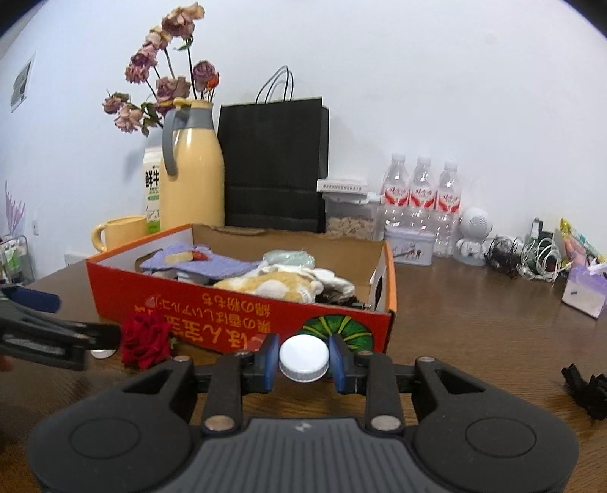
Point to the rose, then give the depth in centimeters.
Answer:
(146,339), 20.7 centimeters

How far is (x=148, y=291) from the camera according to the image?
231 millimetres

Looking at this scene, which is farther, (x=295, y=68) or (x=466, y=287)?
(x=295, y=68)

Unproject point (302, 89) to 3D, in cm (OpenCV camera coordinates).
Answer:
(-0.3, -46.0, 59.6)

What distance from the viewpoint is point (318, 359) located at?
0.130 m

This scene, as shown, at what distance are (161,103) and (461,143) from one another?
0.698 metres

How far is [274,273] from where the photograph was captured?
0.237 meters

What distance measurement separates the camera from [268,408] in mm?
186

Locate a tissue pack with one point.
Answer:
(584, 288)

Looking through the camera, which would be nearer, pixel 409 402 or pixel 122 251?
pixel 409 402

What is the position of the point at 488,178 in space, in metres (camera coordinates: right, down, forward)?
(0.458, -0.238, 0.560)

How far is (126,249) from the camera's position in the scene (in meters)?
0.317

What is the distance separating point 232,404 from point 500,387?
249 millimetres

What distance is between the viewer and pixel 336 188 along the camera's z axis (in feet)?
1.675

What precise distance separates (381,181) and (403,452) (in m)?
0.663

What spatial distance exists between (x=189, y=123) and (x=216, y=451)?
0.562 m

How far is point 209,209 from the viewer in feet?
1.686

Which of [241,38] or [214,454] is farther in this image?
[241,38]

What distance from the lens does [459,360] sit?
0.242 meters
